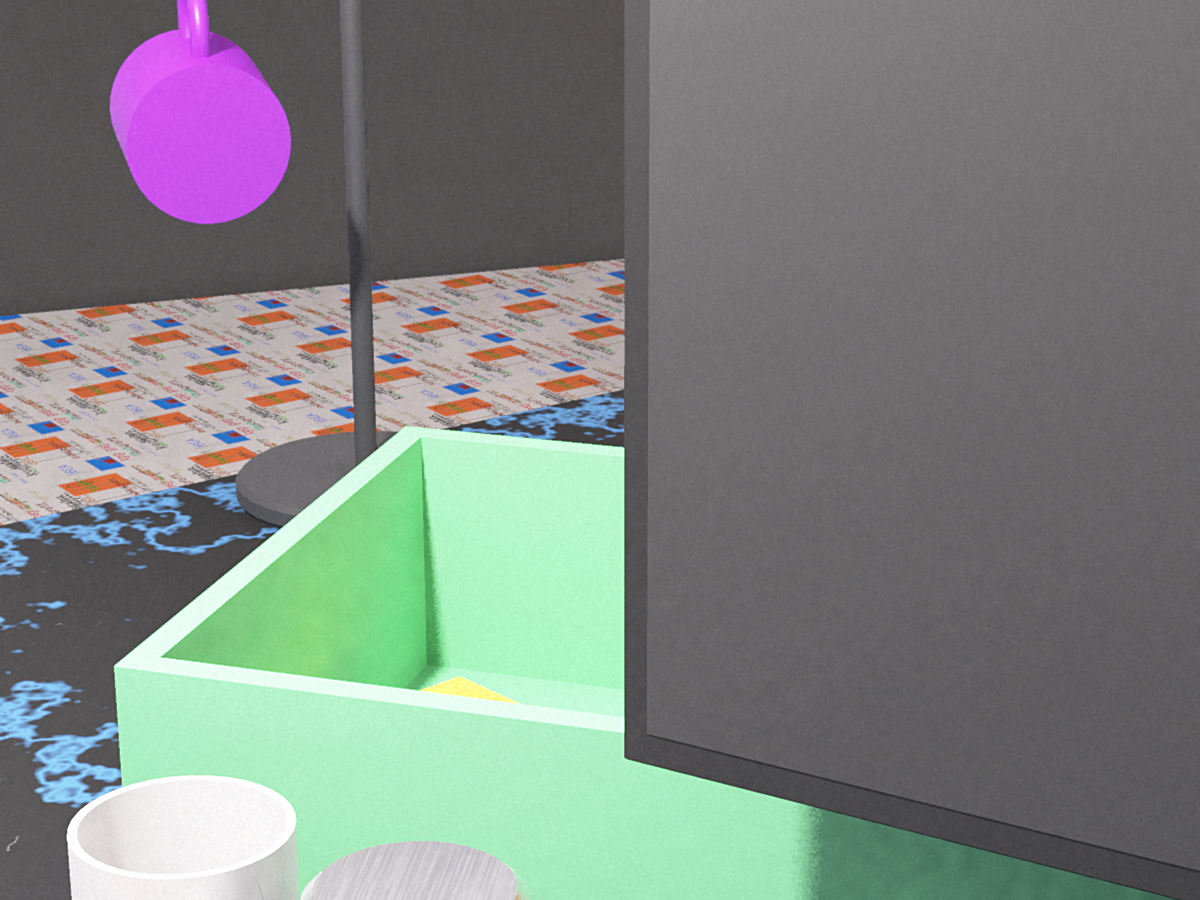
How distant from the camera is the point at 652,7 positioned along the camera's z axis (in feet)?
2.592

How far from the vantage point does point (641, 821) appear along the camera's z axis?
945 mm

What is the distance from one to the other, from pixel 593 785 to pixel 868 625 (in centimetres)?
17.2

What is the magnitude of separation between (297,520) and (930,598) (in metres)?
0.414

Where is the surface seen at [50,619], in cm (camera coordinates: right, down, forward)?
(-28.0, 8.6, 135.0)

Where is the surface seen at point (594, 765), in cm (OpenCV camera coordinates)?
(-0.2, 11.3, 94.4)

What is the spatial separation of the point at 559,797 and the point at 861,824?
0.111 metres

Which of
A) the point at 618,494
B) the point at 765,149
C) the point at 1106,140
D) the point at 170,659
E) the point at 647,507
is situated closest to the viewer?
the point at 1106,140

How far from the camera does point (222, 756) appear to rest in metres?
0.990

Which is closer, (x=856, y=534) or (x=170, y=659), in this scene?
(x=856, y=534)

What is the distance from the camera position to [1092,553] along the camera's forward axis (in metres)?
0.766

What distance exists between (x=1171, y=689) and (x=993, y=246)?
13.8 cm

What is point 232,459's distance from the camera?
3442 millimetres

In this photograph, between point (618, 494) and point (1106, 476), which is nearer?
point (1106, 476)

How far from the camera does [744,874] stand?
3.081 feet

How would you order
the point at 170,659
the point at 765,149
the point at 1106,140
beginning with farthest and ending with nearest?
the point at 170,659
the point at 765,149
the point at 1106,140

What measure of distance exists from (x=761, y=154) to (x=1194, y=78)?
135 millimetres

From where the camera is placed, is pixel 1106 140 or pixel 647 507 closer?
pixel 1106 140

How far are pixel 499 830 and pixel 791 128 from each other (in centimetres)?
31.3

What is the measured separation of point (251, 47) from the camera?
4092 millimetres

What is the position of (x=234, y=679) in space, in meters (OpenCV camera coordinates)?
(-0.135, 0.085, 0.981)

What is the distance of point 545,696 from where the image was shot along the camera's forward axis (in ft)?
4.104

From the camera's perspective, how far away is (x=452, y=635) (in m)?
1.277
